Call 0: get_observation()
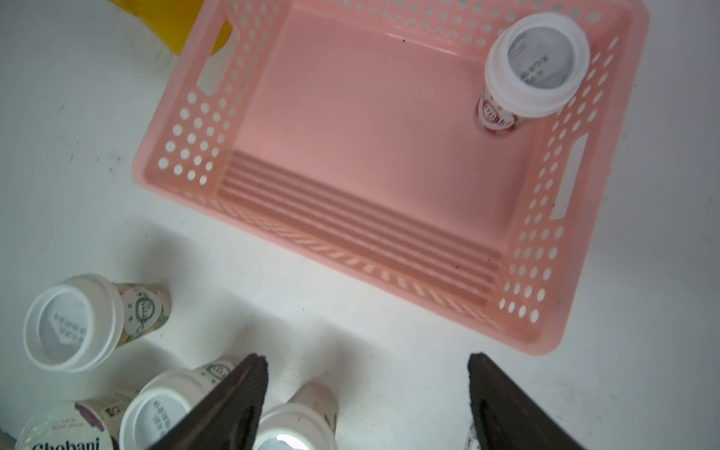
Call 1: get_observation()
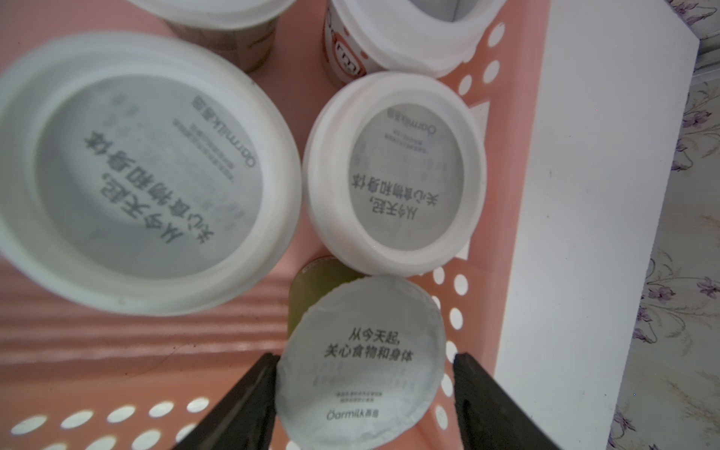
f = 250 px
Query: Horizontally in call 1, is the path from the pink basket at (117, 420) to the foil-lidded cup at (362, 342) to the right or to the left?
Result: right
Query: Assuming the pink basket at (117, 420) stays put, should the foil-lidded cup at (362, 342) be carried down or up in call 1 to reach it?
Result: down
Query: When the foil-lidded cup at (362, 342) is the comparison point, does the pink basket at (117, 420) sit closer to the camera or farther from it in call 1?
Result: farther
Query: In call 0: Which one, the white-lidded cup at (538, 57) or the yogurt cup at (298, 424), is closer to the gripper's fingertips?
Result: yogurt cup
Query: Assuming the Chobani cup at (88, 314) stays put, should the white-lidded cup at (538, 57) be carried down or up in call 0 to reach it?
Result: down
